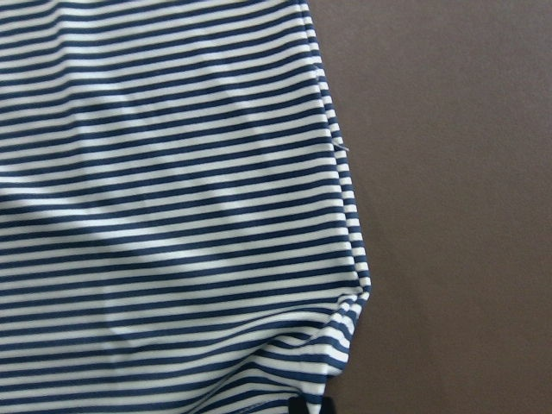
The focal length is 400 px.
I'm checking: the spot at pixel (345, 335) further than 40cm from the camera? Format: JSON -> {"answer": false}
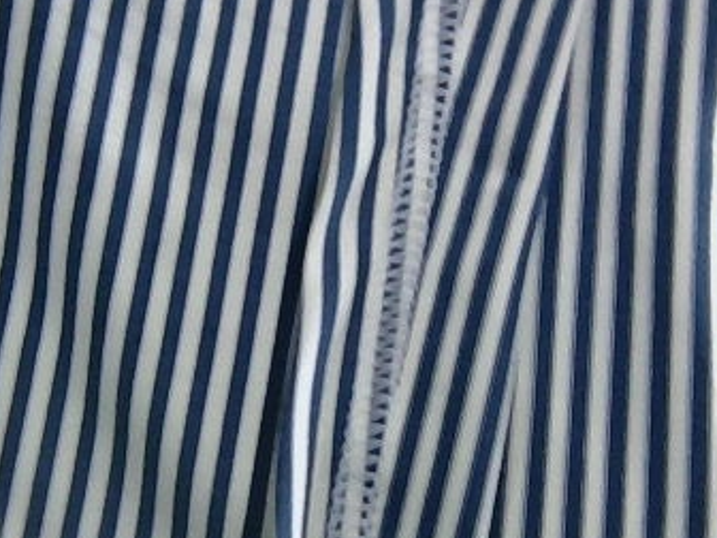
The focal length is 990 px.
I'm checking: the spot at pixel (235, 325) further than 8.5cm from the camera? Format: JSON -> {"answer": true}
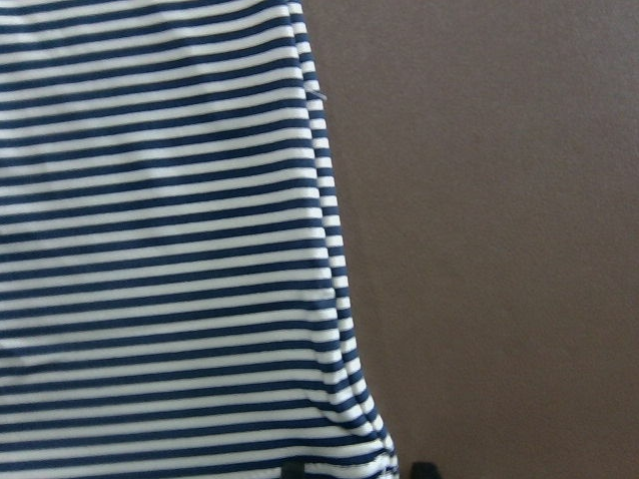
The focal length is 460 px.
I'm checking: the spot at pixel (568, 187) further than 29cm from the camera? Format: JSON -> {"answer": false}
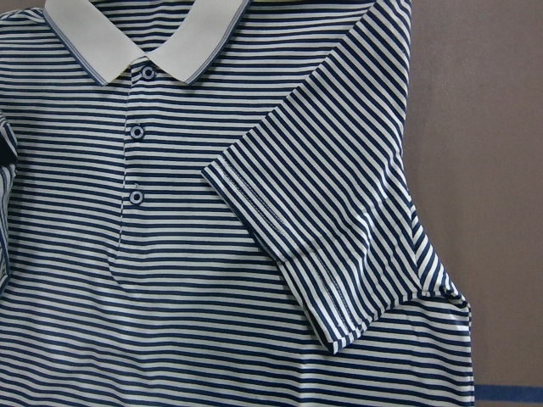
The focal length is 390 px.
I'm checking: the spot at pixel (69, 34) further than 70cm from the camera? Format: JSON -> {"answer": false}
